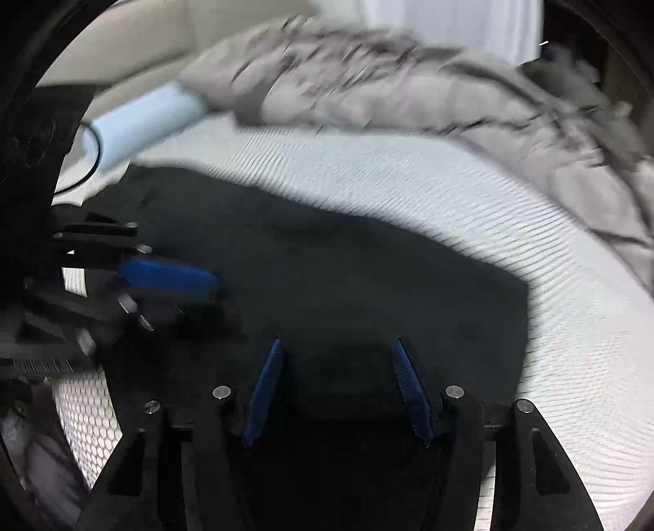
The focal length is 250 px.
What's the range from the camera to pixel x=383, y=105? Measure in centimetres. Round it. 39 cm
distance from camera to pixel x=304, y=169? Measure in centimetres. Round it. 30 cm
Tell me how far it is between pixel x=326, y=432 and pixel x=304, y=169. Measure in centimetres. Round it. 29 cm
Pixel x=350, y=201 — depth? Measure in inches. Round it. 10 in
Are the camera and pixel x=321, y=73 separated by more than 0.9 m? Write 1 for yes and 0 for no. 0
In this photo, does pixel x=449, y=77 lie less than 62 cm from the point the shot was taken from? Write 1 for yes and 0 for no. 1
